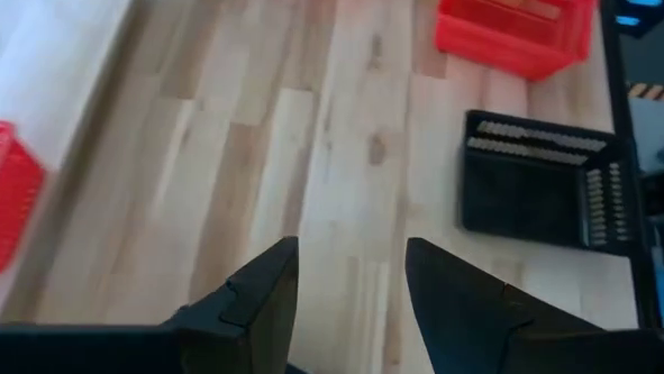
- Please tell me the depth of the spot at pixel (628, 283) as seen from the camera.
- 344 millimetres
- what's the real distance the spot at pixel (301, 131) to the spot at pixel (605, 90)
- 348 millimetres
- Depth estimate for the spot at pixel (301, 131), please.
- 376 millimetres
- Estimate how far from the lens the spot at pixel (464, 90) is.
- 404 millimetres
